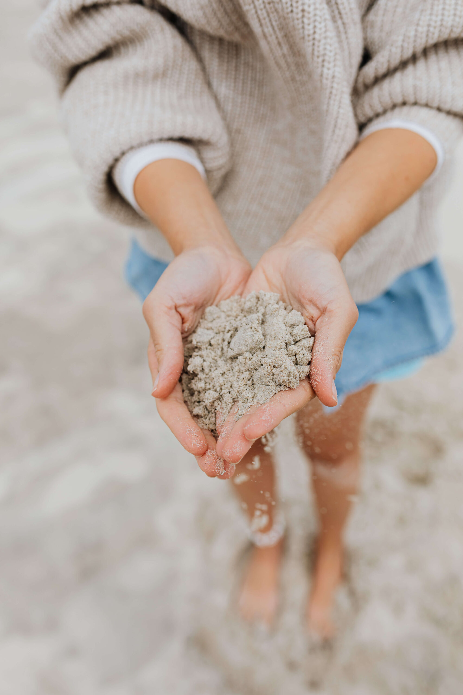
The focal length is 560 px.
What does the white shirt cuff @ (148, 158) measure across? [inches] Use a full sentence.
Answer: The real width of the white shirt cuff @ (148, 158) is roughly 3.1 inches.
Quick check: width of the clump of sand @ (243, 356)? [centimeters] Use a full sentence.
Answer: The physical width of the clump of sand @ (243, 356) comes out to 11.4 centimeters.
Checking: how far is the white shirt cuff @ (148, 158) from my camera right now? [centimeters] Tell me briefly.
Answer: The depth of the white shirt cuff @ (148, 158) is 50.1 centimeters.
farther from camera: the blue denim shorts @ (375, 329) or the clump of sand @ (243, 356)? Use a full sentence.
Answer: Out of the blue denim shorts @ (375, 329) and the clump of sand @ (243, 356), the one further from the camera is the blue denim shorts.
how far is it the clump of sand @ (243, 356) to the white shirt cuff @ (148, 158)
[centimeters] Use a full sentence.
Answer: A straight line from the clump of sand @ (243, 356) to the white shirt cuff @ (148, 158) would be 20.4 centimeters long.
